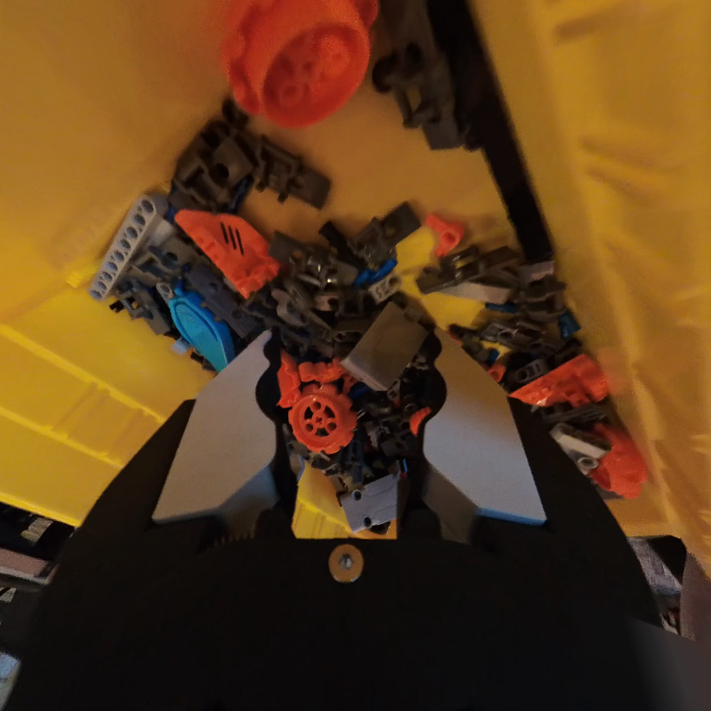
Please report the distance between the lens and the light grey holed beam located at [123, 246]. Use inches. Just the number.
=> 5.0
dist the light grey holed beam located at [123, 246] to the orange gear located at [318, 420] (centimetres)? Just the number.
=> 12.1
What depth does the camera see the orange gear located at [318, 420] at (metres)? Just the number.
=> 0.167
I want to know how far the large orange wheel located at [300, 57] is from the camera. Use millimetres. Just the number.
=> 71
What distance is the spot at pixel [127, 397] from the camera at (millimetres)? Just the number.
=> 148
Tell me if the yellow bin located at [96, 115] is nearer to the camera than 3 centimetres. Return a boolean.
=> False
